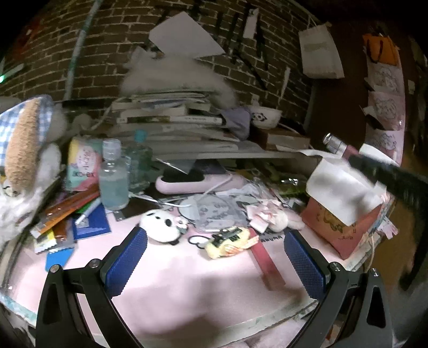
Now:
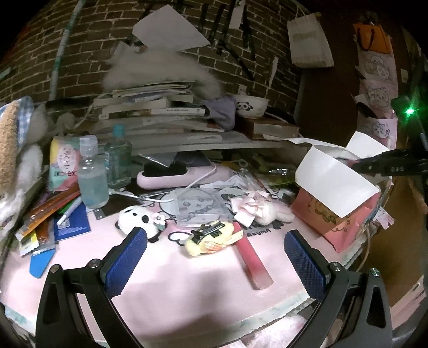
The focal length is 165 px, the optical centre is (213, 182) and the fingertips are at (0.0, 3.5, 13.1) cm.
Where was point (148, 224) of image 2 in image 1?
[171, 228]
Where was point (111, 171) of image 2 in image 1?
[132, 175]
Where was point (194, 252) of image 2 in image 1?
[214, 255]
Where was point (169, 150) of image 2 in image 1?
[187, 157]
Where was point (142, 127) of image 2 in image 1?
[162, 133]
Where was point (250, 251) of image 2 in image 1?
[265, 255]
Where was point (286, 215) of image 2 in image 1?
[297, 222]
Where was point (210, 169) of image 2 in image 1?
[226, 177]
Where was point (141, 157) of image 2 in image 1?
[161, 162]
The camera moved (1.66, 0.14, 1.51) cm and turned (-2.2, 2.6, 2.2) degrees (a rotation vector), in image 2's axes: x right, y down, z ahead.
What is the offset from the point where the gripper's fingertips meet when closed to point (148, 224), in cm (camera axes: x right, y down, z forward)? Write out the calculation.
Same point in image 1: (171, 228)
Lens distortion: too large to triangulate
Estimated depth ≈ 17.1 cm
Right of the camera ≈ -7.4 cm
Down from the camera ≈ 4.8 cm
Offset = (right, down, depth) - fingertips = (-7.4, 4.8, 17.1) - (0.0, 3.5, 13.1) = (-7.4, 1.3, 4.0) cm
Is that point where the fingertips would close? no
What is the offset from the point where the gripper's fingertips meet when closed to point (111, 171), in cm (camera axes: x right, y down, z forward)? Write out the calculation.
Same point in image 1: (132, 175)
Lens distortion: too large to triangulate
Estimated depth ≈ 24.8 cm
Right of the camera ≈ -17.8 cm
Down from the camera ≈ -1.9 cm
Offset = (right, down, depth) - fingertips = (-17.8, -1.9, 24.8) - (0.0, 3.5, 13.1) = (-17.8, -5.4, 11.7) cm
Is that point where the fingertips would close? no
